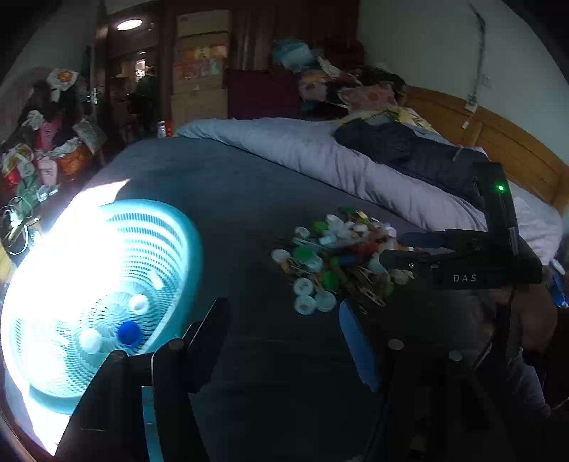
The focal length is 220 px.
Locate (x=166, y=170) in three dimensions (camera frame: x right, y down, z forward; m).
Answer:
(-0.425, -0.261, 0.668)

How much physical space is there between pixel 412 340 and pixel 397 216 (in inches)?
15.96

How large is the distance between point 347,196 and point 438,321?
0.453 meters

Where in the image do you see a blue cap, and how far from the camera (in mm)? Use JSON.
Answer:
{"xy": [128, 333], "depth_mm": 224}

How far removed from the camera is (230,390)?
20.7 cm

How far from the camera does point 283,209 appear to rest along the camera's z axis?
1.754 feet

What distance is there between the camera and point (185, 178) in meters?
0.623

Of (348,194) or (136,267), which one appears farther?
(348,194)

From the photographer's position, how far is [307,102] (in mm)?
1594

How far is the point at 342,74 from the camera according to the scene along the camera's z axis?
1376 mm

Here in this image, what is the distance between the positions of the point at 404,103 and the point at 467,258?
1756 mm

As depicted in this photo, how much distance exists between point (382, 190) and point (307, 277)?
1.295ft

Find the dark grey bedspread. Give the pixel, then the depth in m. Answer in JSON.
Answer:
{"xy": [249, 199], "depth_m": 0.556}

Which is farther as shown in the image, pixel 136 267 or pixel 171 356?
pixel 136 267

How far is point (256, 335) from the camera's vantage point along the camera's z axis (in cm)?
27.1

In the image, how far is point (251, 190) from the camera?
0.594 metres

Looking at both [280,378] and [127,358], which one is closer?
[127,358]

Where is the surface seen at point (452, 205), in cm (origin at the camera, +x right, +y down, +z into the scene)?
(49.7, -11.1, 49.6)

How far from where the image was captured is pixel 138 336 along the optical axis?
22.6 cm
